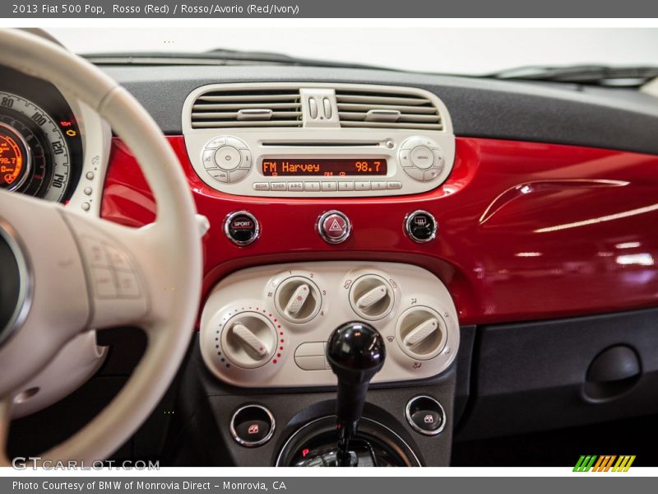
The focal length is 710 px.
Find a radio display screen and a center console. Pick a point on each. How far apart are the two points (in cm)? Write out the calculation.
Radio display screen: at (323, 166), depth ≈ 78.0 cm
Center console: at (331, 309), depth ≈ 75.6 cm
Offset in the image plane ≈ 15.5 cm
Depth offset = 78.0 − 75.6 = 2.4 cm
Straight-line distance = √(offset in the image plane² + depth offset²) = √(15.5² + 2.4²) = 15.7 cm
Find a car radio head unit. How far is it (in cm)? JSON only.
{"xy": [318, 140], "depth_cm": 78.5}
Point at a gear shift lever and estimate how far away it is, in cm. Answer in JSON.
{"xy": [353, 376], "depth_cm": 62.0}
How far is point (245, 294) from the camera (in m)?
0.75
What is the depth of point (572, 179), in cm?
83.0
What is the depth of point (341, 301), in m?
0.76
